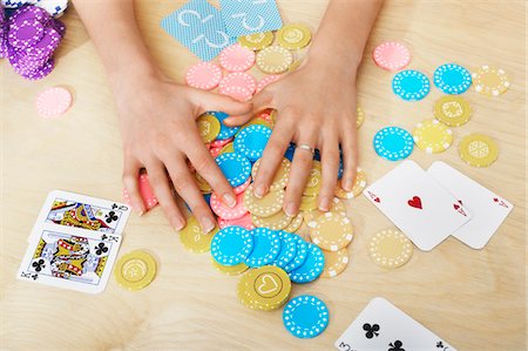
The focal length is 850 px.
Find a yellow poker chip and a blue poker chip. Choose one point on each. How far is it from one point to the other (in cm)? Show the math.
Yellow poker chip: at (390, 249), depth ≈ 71.5 cm
Blue poker chip: at (305, 316), depth ≈ 68.7 cm
Offset in the image plane ≈ 8.9 cm
Depth offset = 71.5 - 68.7 = 2.8 cm
Straight-line distance = √(offset in the image plane² + depth offset²) = √(8.9² + 2.8²) = 9.3 cm
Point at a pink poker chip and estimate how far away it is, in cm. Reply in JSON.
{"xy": [238, 82], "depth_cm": 81.8}
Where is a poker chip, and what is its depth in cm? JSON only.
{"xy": [264, 288], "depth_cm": 69.4}
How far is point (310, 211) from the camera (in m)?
0.74
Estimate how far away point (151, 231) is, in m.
0.74
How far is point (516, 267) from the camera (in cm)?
70.5
